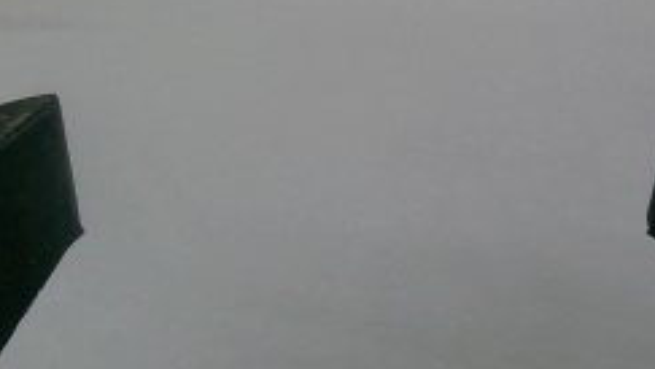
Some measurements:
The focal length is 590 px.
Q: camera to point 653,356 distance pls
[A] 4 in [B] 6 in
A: B
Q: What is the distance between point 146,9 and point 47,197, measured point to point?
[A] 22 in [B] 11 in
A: B
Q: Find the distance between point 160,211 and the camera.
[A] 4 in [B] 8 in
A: B
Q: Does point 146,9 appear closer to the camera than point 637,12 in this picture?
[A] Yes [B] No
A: B
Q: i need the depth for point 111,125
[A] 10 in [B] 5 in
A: A
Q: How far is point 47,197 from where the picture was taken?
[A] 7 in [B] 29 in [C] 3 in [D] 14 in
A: C
